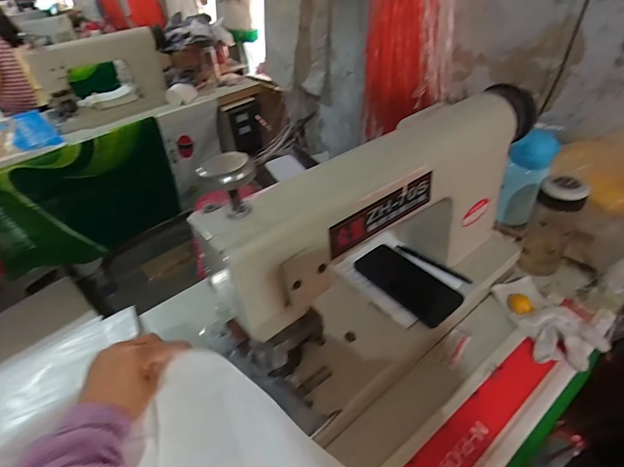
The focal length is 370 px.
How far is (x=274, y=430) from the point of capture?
0.421 meters

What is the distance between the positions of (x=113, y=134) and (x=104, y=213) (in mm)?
369

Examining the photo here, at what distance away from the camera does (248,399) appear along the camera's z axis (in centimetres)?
43.6

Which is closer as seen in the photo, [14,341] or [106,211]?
[14,341]

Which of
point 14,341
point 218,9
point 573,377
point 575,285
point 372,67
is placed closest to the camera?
point 573,377

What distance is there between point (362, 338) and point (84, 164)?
4.652 ft

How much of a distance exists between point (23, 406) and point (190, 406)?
0.909ft

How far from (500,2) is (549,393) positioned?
90.7cm

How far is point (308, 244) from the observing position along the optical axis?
372mm

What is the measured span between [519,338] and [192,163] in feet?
5.240

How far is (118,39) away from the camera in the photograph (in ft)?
5.134

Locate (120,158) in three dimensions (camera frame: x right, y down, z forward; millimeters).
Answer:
(-803, -314, 1562)

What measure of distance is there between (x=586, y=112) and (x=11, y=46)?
104.01 inches

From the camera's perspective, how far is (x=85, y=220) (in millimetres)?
1614

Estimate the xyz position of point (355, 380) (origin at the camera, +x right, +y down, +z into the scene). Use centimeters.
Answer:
(5.6, 19.1, 48.0)

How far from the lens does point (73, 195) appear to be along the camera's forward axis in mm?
1520

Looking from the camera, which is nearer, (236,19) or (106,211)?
(106,211)

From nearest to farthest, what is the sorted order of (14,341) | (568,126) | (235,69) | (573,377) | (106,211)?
(573,377) → (568,126) → (14,341) → (106,211) → (235,69)

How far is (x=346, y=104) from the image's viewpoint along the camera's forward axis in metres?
1.520

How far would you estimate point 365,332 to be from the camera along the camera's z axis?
1.742 ft

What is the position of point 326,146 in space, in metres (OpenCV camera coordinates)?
(0.069, -0.422, 1.785)

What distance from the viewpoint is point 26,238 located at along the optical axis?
151.7 cm

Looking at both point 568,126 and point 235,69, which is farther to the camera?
point 235,69
